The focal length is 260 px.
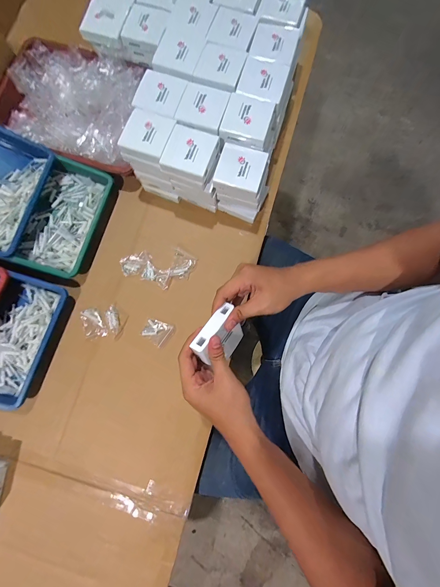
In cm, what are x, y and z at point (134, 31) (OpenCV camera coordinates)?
(-17.6, -53.8, 53.0)

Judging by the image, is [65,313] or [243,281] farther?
[65,313]

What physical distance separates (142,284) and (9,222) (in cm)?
28.1

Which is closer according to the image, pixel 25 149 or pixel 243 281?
pixel 243 281

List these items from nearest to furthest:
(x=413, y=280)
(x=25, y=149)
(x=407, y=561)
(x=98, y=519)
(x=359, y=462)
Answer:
1. (x=407, y=561)
2. (x=359, y=462)
3. (x=413, y=280)
4. (x=98, y=519)
5. (x=25, y=149)

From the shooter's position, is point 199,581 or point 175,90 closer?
point 175,90

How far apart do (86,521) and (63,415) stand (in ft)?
0.609

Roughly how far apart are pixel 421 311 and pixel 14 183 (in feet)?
2.311

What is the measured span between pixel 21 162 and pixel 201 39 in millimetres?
435

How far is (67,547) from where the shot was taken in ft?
1.488

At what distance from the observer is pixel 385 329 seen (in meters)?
0.309

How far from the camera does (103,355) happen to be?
529mm

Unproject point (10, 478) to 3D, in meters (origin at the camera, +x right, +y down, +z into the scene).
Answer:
(-0.388, 0.342, 0.478)

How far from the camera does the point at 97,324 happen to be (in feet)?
1.736

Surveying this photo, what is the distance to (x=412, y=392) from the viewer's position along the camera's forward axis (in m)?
0.245

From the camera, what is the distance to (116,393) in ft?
1.714

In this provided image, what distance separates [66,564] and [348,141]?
184.6cm

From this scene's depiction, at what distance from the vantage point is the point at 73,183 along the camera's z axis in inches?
22.22

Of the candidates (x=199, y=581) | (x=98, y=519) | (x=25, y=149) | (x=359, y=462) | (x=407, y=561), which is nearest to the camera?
(x=407, y=561)

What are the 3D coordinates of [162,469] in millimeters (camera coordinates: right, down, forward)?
(-109, 333, 488)

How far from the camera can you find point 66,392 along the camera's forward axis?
514 mm

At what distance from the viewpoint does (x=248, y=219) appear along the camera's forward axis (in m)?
0.560

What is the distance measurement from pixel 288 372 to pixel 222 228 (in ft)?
1.068
